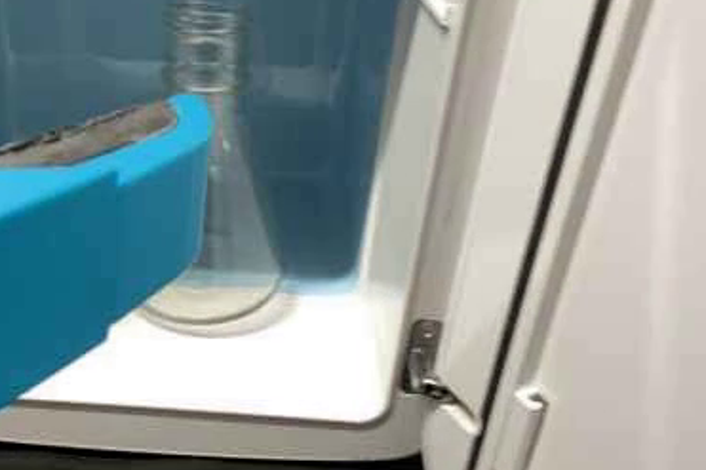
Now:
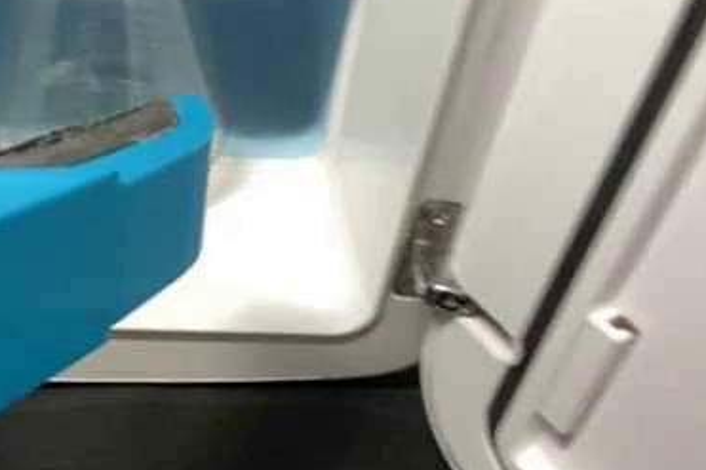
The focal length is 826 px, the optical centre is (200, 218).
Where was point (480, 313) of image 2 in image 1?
[454, 399]
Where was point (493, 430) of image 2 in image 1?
out of view
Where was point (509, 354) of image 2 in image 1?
[473, 428]
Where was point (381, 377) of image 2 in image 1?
[397, 462]
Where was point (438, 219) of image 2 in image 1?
[427, 334]
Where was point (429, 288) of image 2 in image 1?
[420, 382]
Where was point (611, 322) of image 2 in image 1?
[530, 397]
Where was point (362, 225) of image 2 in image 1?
[379, 340]
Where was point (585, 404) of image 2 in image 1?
[522, 460]
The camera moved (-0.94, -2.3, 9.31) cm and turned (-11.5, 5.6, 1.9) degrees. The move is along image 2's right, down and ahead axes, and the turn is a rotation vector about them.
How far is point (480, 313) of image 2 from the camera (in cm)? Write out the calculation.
Match in image 1: (454, 399)
Lens distortion: small
Without the rotation = (454, 399) rotated by (11.5, -5.6, -1.9) degrees = (366, 221)
Parallax in x = 366 − 480 = -114 px
Pixels from centre = 366 − 200 = 166 px
Depth = (focal length × move right − pixels from centre × move ahead) ÷ parallax = (826 × (-0.94) − 166 × 9.31) ÷ (-114) = (-776.44 − 1545.46) ÷ (-114) = -2321.9 ÷ (-114) = 20.4 cm
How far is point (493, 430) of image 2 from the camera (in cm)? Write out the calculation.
Match in image 1: out of view, so can't triangulate
Depth ≈ 21.3 cm
